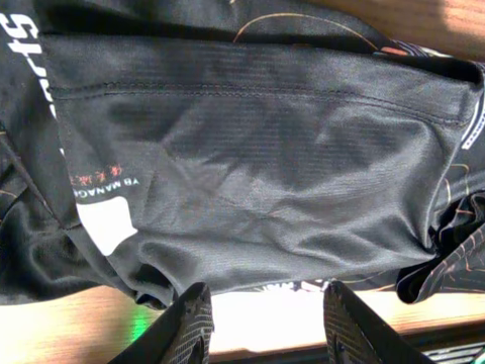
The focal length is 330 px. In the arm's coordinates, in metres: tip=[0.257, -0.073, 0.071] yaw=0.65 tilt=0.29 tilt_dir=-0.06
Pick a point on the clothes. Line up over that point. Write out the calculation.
Clothes: at (266, 173)
Spot straight below the gripper: (231, 156)
Gap right in the picture ≈ 0.017 m
Gap up in the picture ≈ -0.011 m
Picture right, in the arm's axes = (cos(yaw), sin(yaw)) = (cos(0.65), sin(0.65)) = (0.796, 0.605)
Picture up, in the arm's axes = (-sin(yaw), cos(yaw)) = (-0.605, 0.796)
Move = gap right · picture right + gap up · picture up = 0.017 · (0.796, 0.605) + (-0.011) · (-0.605, 0.796) = (0.020, 0.002) m
New position = tip + move = (0.257, -0.073) + (0.020, 0.002) = (0.277, -0.071) m
Length of the move = √(0.020² + 0.002²) = 0.02010 m
Already lined up (within 0.02 m)? 0.02010 ≥ 0.02, so no
